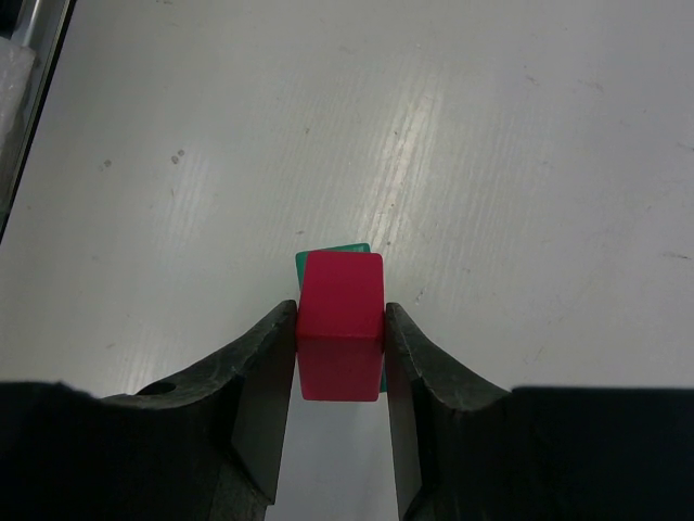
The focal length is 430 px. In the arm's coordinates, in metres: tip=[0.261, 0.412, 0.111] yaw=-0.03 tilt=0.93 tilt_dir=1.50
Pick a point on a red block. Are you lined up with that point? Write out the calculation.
Red block: pixel (341, 304)
Where the gripper would land, going straight down: (339, 312)
Offset right in the image ≈ 0.001 m
Offset up in the image ≈ 0.003 m
Image right, in the arm's axes = (cos(yaw), sin(yaw)) = (cos(-0.03), sin(-0.03)) = (1.000, -0.030)
Image up, in the arm's axes = (-sin(yaw), cos(yaw)) = (0.030, 1.000)
Move = offset right × image right + offset up × image up = 0.001 × (1.000, -0.030) + 0.003 × (0.030, 1.000) = (0.001, 0.003) m
New position = tip + move = (0.261, 0.412) + (0.001, 0.003) = (0.262, 0.415) m
Distance to move = √(0.001² + 0.003²) = 0.003 m
Lined up (within 0.02 m)? 0.003 < 0.02, so yes
